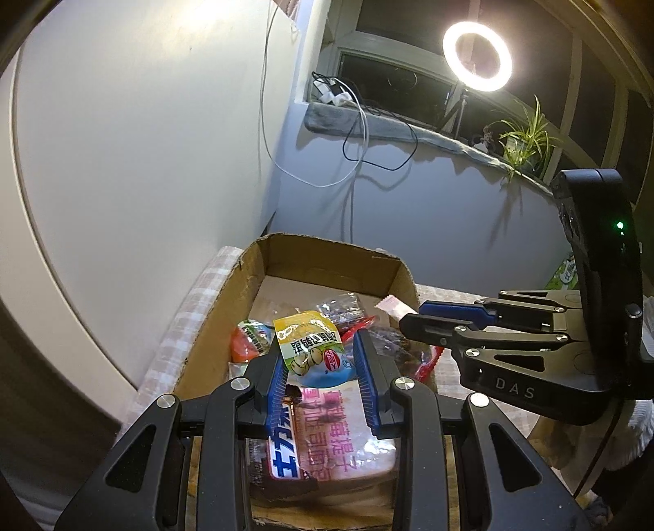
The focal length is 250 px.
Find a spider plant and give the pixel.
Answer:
(527, 139)

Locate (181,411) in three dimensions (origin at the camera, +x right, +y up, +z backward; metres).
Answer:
(-0.047, -0.046, -0.064)

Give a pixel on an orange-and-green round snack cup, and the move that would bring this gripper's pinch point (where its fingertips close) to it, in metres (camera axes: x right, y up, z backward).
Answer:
(249, 341), offset (-0.064, -0.027, -0.080)

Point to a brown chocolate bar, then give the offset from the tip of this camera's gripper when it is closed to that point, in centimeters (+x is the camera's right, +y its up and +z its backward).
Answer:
(282, 445), offset (-2.2, -6.3, 1.5)

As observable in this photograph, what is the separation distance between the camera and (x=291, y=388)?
0.158 m

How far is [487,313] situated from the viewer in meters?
0.143

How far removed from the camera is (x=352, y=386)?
0.176 metres

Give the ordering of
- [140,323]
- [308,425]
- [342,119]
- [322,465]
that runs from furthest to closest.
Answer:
[342,119] > [140,323] > [308,425] > [322,465]

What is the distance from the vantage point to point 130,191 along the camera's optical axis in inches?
5.64

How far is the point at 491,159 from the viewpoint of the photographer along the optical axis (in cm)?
55.1

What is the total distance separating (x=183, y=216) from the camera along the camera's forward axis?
0.236 metres

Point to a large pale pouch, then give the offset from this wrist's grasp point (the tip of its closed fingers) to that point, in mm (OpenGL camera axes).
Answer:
[343,433], offset (14, -73, -12)

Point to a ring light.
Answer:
(477, 56)

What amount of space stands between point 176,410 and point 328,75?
55.57 inches

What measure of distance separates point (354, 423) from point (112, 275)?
0.208 m

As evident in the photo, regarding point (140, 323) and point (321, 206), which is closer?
point (140, 323)

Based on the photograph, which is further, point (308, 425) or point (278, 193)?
point (278, 193)

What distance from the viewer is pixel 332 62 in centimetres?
95.2

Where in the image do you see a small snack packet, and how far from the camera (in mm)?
(309, 347), 102 mm

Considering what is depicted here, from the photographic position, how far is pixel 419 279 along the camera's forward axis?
0.830 m

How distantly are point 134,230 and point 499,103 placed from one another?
1709 millimetres

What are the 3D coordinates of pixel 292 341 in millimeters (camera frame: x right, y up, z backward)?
(-13, -29, -102)

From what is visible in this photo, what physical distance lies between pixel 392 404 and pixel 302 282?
244 millimetres
